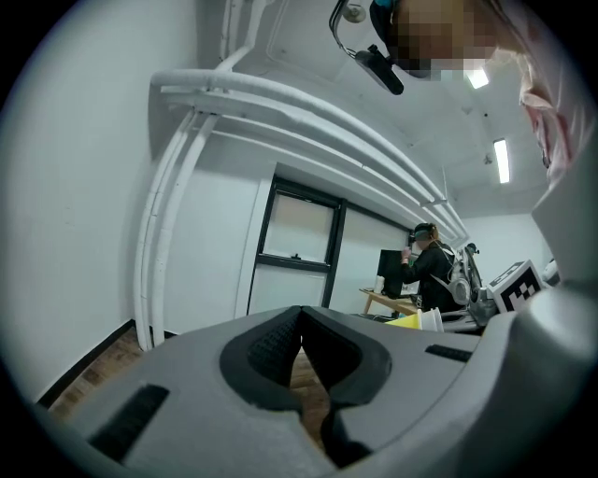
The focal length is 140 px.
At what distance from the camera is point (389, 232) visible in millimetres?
2083

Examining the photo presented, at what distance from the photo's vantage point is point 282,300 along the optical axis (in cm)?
149.5

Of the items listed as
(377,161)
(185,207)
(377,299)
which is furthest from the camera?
(377,299)

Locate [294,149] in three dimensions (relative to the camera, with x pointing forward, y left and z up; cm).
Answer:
(124.9, 3.3, 85.2)

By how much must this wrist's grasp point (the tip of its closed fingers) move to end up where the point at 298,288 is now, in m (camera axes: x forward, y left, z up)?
(1.447, 0.005, -0.529)

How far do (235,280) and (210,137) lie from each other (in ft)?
4.198

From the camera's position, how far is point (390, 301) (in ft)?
3.607

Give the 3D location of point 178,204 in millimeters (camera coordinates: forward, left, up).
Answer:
(782, 812, 220)

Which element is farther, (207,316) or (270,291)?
(270,291)

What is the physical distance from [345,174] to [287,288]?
141.2cm

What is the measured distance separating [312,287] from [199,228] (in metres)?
1.316

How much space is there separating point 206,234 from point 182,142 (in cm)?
73.8

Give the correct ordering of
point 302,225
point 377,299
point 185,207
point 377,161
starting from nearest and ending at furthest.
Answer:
point 185,207
point 377,161
point 377,299
point 302,225

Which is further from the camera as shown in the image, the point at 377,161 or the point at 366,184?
the point at 366,184

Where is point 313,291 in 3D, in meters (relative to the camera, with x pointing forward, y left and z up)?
(1.618, -0.182, -0.655)

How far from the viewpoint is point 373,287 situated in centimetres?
194.6

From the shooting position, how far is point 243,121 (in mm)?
983

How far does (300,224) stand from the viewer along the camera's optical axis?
5.222ft

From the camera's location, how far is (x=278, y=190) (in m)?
1.467

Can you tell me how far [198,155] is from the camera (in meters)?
0.822

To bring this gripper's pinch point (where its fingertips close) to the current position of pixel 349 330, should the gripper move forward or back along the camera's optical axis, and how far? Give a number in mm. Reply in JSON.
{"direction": "back", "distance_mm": 43}

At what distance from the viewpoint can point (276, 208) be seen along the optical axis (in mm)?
1505

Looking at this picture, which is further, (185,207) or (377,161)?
(377,161)

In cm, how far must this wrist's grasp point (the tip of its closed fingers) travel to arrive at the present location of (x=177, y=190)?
108.4

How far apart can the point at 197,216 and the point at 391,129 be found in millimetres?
2934

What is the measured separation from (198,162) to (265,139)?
25.18 inches

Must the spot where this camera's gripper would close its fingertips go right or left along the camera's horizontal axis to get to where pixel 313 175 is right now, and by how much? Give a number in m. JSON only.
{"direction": "right", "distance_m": 0.141}
